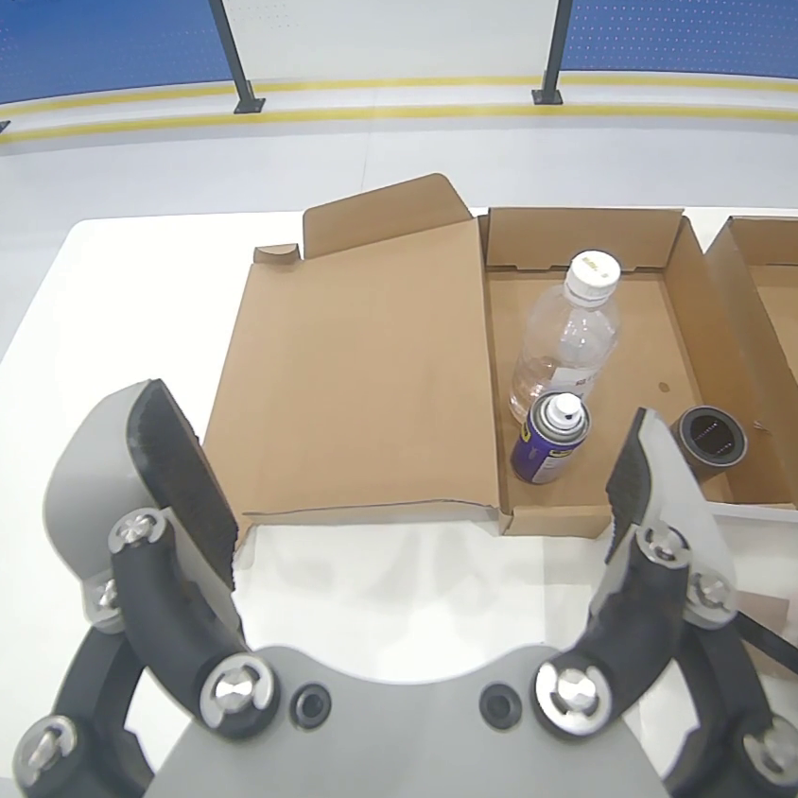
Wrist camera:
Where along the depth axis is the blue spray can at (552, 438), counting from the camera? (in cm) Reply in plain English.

Along the camera's viewing axis, the blue spray can at (552, 438) is 31.6 cm out.

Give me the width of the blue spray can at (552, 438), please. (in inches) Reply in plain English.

A grasp on the blue spray can at (552, 438) requires a jaw opening of about 1.6 in.

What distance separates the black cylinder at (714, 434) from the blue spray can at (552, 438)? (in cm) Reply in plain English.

Straight-line distance, the black cylinder at (714, 434) to the blue spray can at (552, 438): 14.4 cm.

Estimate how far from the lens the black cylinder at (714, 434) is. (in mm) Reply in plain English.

From the lens, the black cylinder at (714, 434) is about 349 mm away.

